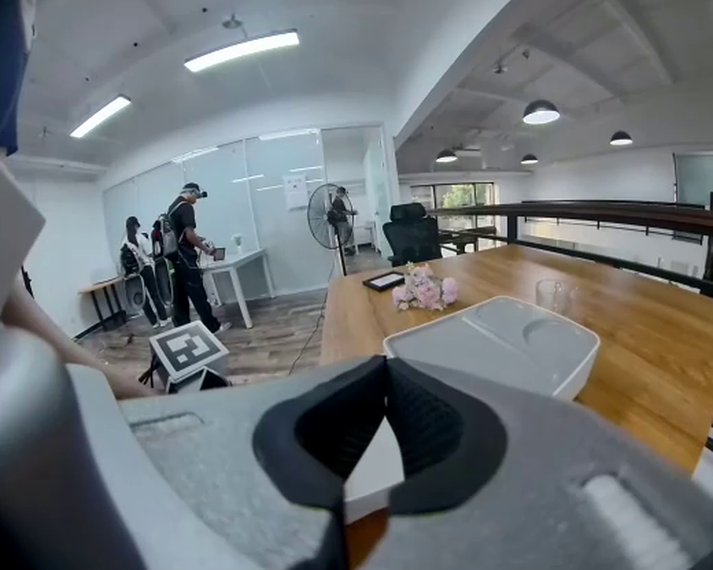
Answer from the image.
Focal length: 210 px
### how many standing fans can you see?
There is one standing fan, a black one.

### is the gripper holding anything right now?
No, there's nothing gripped between the black jaws.

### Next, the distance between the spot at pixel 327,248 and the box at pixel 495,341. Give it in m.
I get 2.99 metres.

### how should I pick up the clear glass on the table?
Grip it gently around its sides and keep it upright, since it could break or slip.

